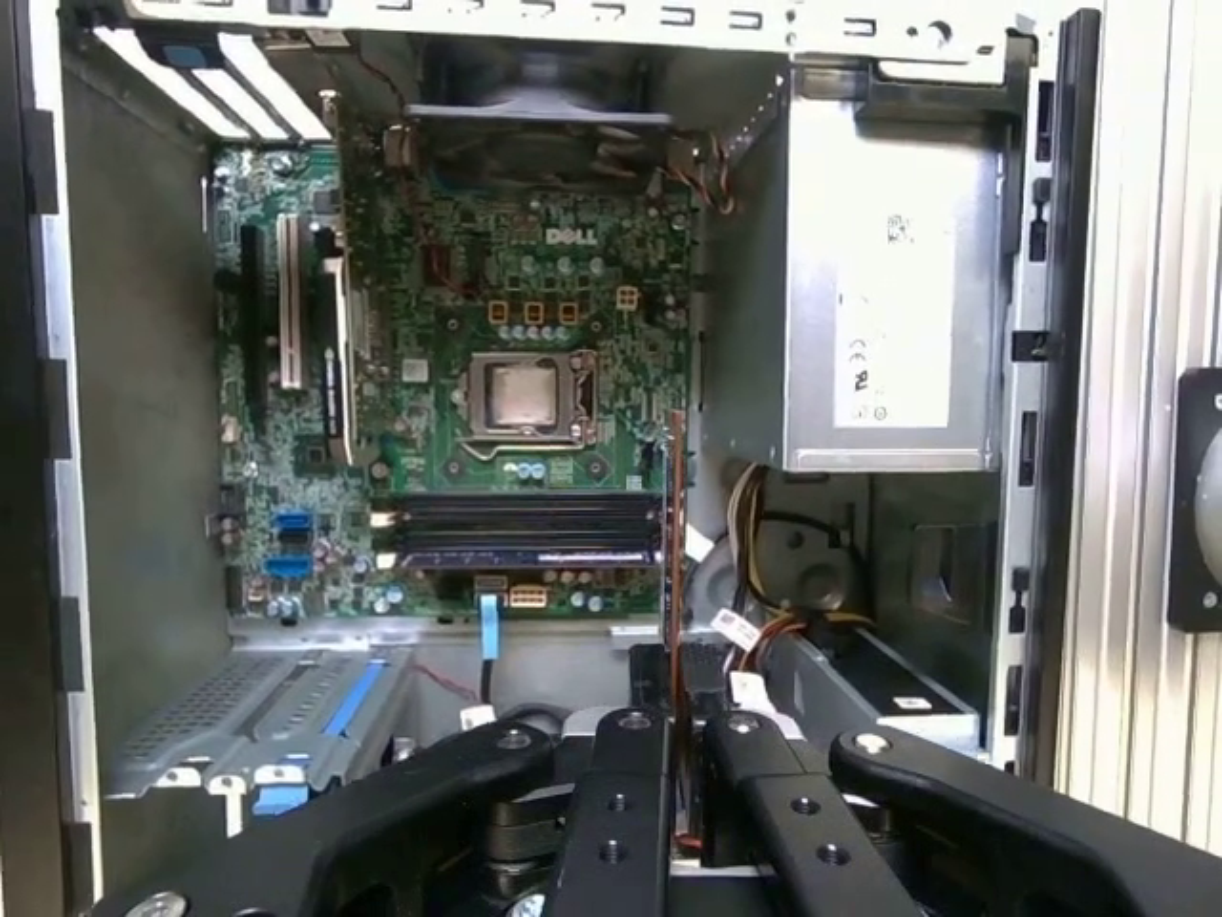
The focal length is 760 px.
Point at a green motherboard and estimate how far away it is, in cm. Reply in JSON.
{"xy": [516, 333], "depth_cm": 39.0}
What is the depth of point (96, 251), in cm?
29.0
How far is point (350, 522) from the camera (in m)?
0.400
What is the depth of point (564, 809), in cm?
10.7
